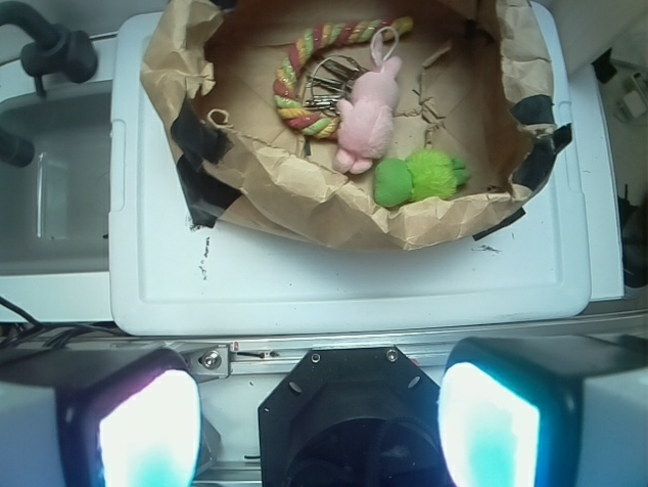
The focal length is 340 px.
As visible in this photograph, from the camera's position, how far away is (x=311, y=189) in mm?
192

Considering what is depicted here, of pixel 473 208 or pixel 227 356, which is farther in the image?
pixel 227 356

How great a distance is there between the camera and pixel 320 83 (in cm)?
29.6

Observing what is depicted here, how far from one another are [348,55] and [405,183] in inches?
5.17

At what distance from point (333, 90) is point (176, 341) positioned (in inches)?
10.31

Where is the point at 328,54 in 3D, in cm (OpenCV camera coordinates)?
(0.4, -17.0, 30.0)

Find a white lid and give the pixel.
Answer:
(355,275)

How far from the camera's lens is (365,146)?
272 mm

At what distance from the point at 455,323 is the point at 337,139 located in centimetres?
19.1

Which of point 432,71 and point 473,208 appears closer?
point 473,208

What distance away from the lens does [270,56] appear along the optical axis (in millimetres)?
297

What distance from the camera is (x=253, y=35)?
0.967 feet

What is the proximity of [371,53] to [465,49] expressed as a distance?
86 millimetres

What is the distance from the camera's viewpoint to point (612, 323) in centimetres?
30.6

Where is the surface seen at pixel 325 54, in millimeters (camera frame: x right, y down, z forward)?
(2, -170, 300)

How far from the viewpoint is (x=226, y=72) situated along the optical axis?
294 mm

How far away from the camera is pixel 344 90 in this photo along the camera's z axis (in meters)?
0.296
